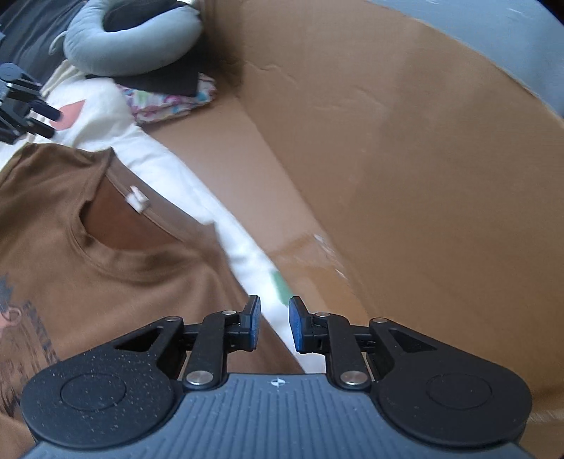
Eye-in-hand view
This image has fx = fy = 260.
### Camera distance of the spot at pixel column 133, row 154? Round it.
0.29 m

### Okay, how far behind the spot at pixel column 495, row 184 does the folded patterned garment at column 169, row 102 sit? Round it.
0.26 m

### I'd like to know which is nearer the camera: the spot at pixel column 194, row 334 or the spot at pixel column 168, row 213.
The spot at pixel column 194, row 334

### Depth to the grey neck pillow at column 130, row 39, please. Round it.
0.27 m

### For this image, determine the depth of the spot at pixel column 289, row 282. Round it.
0.24 m

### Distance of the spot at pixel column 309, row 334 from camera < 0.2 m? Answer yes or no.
Yes

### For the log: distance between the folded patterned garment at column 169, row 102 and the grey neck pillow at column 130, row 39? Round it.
0.14 m

